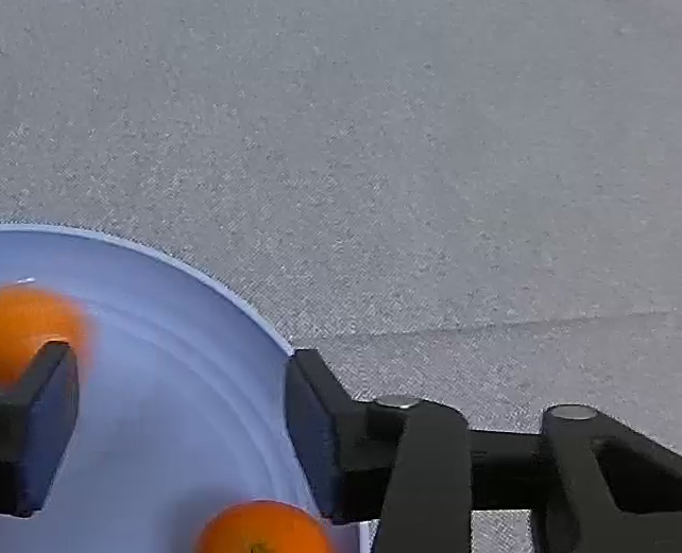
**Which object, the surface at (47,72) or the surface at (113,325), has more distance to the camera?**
the surface at (47,72)

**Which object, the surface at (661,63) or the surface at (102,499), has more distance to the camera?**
the surface at (661,63)

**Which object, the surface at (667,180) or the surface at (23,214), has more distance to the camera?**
the surface at (667,180)

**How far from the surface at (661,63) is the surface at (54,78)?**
30.3 cm

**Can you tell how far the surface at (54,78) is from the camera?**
30.8 cm

